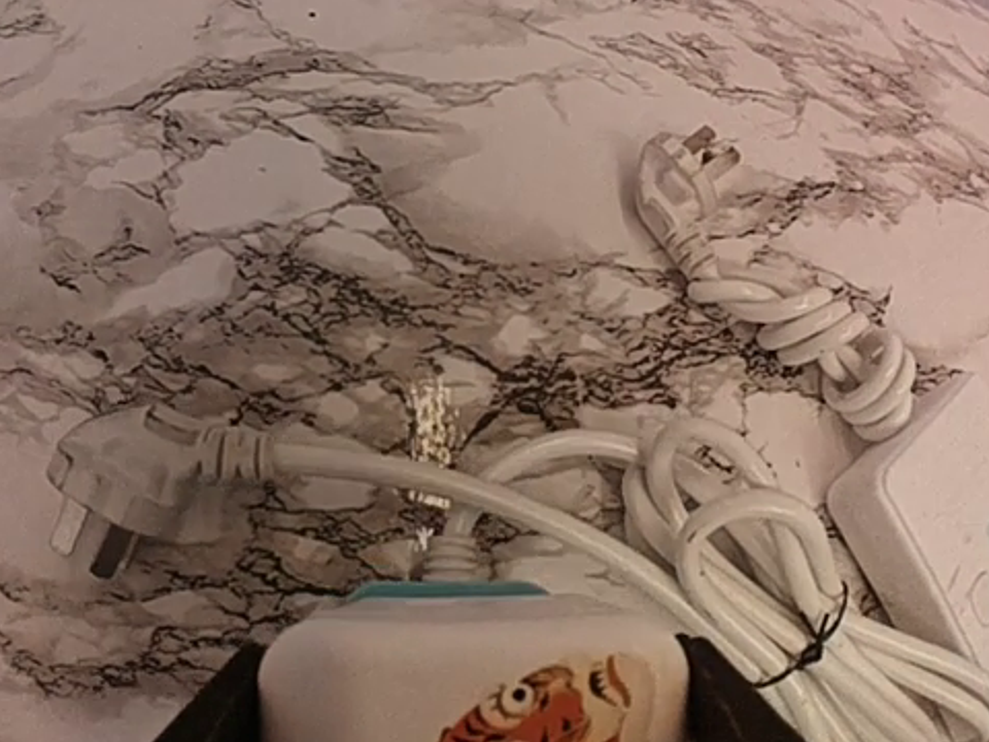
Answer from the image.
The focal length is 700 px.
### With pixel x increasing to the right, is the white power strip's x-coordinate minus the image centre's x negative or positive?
Positive.

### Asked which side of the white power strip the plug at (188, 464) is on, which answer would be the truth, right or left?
Left.

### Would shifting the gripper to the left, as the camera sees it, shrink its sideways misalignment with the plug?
Yes.

